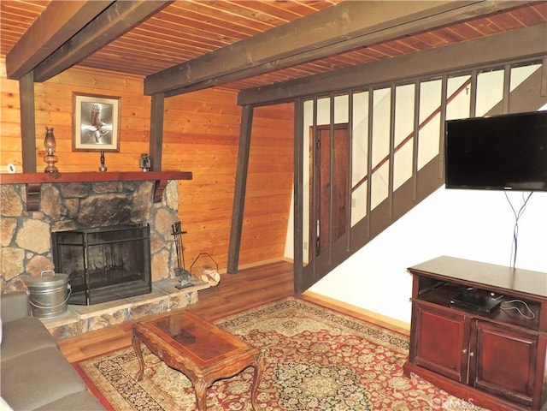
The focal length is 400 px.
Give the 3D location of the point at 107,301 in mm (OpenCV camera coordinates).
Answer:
(-1602, 926, 3838)

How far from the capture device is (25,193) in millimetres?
3525

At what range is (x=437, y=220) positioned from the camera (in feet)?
11.4

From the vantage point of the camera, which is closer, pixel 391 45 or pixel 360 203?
pixel 391 45

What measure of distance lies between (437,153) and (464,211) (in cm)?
84

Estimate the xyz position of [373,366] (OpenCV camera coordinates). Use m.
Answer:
(0.76, 1.22, 3.01)

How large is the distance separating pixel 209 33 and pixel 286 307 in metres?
2.76

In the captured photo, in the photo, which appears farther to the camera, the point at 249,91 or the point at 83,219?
the point at 249,91

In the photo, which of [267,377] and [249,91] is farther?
[249,91]

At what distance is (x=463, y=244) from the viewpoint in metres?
3.30

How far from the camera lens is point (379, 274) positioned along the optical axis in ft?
13.0

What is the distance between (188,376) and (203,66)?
2.35m

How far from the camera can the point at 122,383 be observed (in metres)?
2.74

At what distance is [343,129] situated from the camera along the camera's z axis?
201 inches

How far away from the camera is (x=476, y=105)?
11.1 feet

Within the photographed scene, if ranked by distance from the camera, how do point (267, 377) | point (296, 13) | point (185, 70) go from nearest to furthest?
point (296, 13)
point (267, 377)
point (185, 70)

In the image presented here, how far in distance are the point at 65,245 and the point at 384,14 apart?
3389 millimetres

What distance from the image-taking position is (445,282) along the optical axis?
9.83ft

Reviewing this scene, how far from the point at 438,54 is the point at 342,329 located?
2465 mm

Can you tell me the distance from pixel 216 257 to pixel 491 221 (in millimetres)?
3434

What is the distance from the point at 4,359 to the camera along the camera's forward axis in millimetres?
2160

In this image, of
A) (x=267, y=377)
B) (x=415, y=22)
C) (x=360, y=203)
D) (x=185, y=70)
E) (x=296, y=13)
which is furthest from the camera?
(x=360, y=203)

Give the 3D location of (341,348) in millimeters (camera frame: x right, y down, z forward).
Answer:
(564, 1181, 3305)
